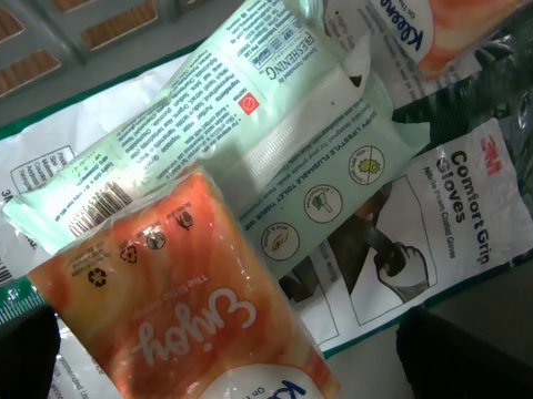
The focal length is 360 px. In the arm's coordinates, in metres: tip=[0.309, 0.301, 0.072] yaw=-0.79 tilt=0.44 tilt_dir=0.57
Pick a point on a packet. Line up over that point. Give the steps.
Packet: at (160, 289)
Spot straight below the gripper: (222, 327)
Gap right in the picture: about -0.016 m
Gap up in the picture: about 0.013 m
Picture right, in the arm's axes = (cos(yaw), sin(yaw)) = (cos(-0.79), sin(-0.79)) = (0.704, -0.710)
Picture up, in the arm's axes = (-sin(yaw), cos(yaw)) = (0.710, 0.704)
Move = gap right * picture right + gap up * picture up = -0.016 * (0.704, -0.710) + 0.013 * (0.710, 0.704) = (-0.002, 0.021) m
New position = tip + move = (0.309, 0.301) + (-0.002, 0.021) = (0.307, 0.322) m
Length of the move = sqrt((-0.002)^2 + 0.021^2) = 0.021 m
Lined up already (within 0.02 m)? 0.021 >= 0.02, so no
